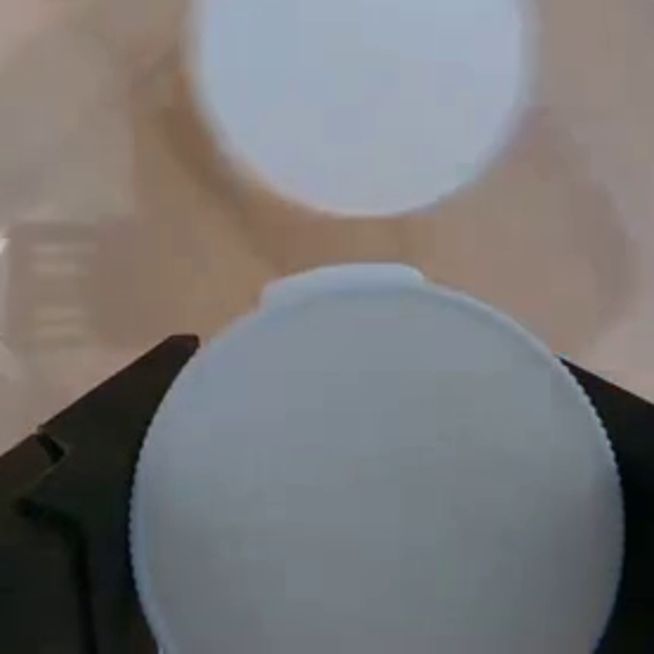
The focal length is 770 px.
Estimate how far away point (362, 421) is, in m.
0.074
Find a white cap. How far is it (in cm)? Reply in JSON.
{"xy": [376, 487], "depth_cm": 7.3}
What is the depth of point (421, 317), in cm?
7.5
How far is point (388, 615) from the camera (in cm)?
7.2
